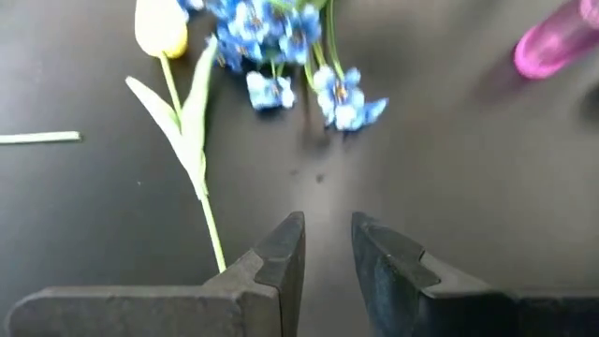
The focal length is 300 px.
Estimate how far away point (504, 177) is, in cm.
25.7
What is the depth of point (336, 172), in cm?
23.7
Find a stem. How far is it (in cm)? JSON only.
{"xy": [202, 197], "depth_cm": 21.7}
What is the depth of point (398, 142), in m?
0.25
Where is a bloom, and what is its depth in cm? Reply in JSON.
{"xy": [271, 94], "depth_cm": 22.8}
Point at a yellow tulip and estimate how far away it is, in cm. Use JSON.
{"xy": [161, 24], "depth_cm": 22.0}
